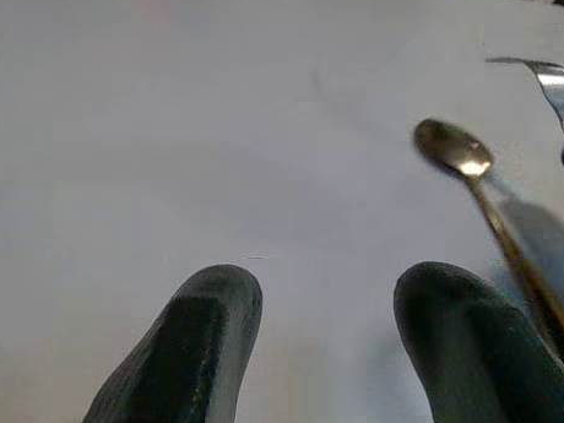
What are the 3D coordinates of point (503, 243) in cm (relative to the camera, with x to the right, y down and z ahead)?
(10.4, 1.5, 23.2)

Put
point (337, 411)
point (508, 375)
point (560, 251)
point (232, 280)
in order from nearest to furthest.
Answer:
point (508, 375) → point (232, 280) → point (337, 411) → point (560, 251)

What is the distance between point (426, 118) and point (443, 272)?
0.252 m

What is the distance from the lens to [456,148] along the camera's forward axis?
283 mm

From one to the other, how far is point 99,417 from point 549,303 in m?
0.196

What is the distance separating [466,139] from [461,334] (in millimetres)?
237

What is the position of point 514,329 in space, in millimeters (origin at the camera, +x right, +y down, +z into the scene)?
(33, 17, 70)

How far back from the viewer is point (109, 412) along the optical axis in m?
0.062

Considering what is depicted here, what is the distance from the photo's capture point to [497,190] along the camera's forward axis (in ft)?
0.895

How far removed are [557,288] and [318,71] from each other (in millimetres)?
210

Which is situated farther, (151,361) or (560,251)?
(560,251)

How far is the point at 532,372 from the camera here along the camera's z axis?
0.205 ft

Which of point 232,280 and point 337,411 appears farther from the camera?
point 337,411

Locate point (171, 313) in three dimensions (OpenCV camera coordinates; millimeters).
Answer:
(-17, 16, 76)

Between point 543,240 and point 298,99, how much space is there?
160 mm

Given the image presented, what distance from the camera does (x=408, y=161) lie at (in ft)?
0.915

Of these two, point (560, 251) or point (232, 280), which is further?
point (560, 251)

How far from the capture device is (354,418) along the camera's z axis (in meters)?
0.140

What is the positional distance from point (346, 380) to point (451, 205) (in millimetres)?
135

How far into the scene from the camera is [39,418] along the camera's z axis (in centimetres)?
12.5

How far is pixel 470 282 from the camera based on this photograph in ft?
0.283

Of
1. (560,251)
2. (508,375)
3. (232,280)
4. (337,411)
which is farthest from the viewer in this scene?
(560,251)

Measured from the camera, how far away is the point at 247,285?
3.75 inches
